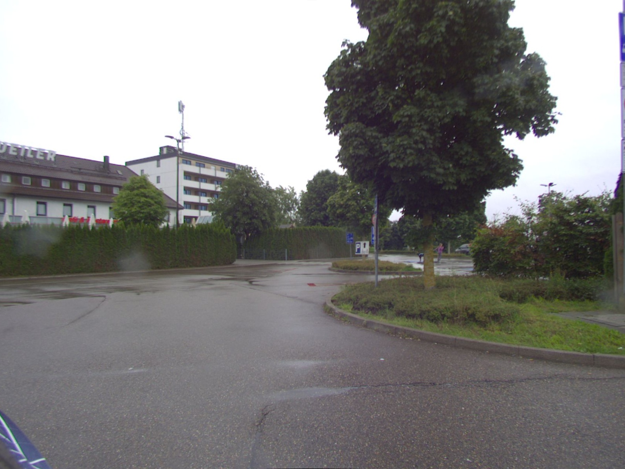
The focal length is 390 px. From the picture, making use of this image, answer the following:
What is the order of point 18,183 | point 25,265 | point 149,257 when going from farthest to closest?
point 18,183 → point 149,257 → point 25,265

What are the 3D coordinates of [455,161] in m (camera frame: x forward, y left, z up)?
(7.18, -2.65, 1.30)

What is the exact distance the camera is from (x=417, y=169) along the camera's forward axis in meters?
7.17

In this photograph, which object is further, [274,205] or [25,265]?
[274,205]

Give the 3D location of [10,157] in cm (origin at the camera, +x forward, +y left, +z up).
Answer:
(4328, 3337, 828)

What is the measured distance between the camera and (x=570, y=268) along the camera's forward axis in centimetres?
1057

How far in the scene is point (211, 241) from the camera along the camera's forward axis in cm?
2900

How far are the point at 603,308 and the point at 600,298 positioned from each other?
4.57ft

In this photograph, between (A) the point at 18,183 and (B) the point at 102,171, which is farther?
(B) the point at 102,171

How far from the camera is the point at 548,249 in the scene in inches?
404

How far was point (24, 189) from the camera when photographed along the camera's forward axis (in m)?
41.3

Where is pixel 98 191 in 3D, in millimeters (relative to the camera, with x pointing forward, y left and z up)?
(48000, 26267, 5094)

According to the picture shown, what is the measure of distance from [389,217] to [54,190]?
3964 cm

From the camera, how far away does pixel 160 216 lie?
95.3 feet

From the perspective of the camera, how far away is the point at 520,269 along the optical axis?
35.4ft

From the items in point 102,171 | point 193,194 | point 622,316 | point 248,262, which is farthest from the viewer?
point 193,194

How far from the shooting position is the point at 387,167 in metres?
7.39

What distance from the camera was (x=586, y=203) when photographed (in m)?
9.92

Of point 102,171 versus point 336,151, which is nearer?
point 336,151

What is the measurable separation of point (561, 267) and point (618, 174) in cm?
316

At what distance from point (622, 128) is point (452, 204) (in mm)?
3218

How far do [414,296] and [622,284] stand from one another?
13.4 feet

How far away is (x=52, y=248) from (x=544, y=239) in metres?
24.9
